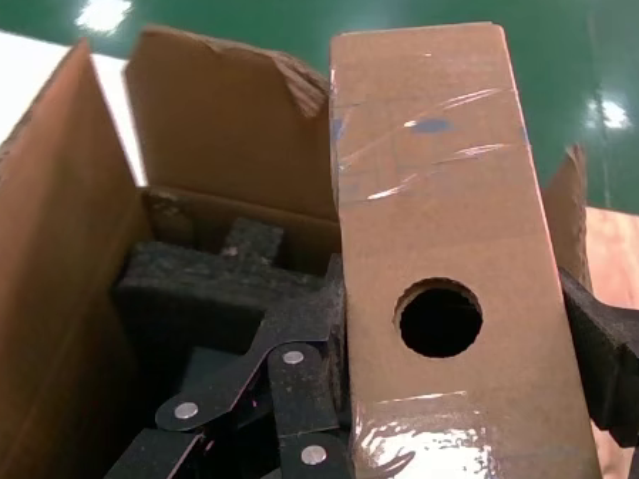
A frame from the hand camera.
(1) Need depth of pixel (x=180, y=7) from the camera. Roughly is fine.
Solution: roughly 0.66 metres
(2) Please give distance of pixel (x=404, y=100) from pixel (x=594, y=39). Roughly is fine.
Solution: roughly 0.61 metres
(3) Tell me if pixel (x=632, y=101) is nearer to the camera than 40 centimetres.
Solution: no
